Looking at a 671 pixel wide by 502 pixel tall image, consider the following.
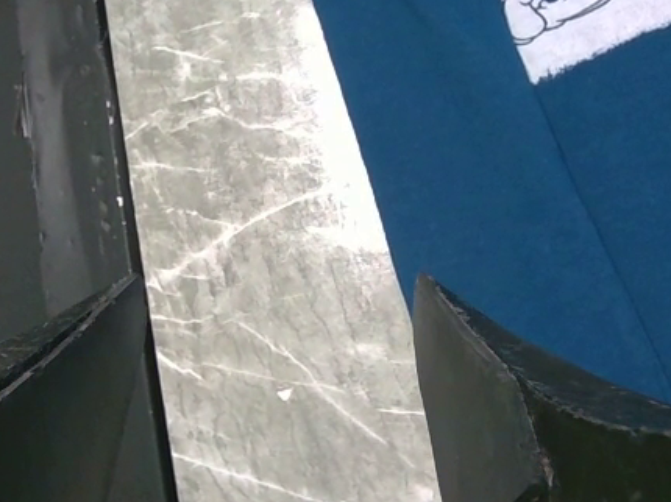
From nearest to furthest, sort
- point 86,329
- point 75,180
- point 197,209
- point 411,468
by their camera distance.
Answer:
point 86,329
point 411,468
point 197,209
point 75,180

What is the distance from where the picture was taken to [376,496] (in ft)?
0.948

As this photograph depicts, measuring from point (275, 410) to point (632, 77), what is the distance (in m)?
0.225

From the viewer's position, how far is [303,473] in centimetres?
30.2

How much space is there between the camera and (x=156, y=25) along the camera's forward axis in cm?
35.9

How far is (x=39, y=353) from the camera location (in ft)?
0.307

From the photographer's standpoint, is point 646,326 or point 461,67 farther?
point 461,67

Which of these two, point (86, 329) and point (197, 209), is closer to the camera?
point (86, 329)

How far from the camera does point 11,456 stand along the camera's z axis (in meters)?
0.080

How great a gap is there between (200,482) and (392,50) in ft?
0.792

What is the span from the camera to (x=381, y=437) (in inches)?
11.44

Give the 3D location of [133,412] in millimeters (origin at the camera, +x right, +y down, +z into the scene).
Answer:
(-112, 89, 337)

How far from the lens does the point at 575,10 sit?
0.901 ft

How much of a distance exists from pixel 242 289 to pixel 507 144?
0.150m

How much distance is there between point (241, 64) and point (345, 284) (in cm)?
13.7

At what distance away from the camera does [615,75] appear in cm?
26.7

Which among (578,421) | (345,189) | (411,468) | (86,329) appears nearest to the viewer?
(578,421)

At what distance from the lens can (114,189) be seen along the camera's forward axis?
0.357 metres

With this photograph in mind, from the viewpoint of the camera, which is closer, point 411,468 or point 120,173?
point 411,468

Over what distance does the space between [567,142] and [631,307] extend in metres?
0.074

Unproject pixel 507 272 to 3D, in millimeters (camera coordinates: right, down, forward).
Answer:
(74, 9, 272)

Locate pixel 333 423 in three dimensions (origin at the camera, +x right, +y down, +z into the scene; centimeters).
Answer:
(-0.2, 8.2, 29.9)

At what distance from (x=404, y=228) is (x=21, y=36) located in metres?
0.297
